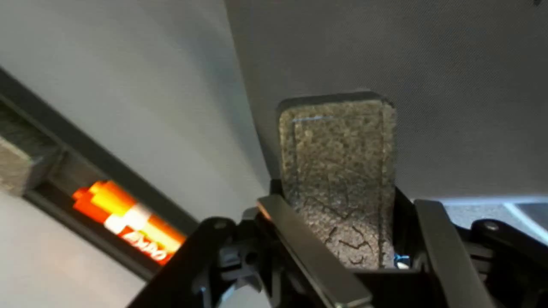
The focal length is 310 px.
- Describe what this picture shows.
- A black gripper holds a worn, speckled grey-brown block near a pale surface, with orange-red markers and another greyish block lying in a dark tray to the left.
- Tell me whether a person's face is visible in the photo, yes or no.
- No, there is no person's face in view.
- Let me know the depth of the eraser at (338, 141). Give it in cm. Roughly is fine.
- Estimated at 14 cm.
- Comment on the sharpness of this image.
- The image is rather soft and slightly blurry.
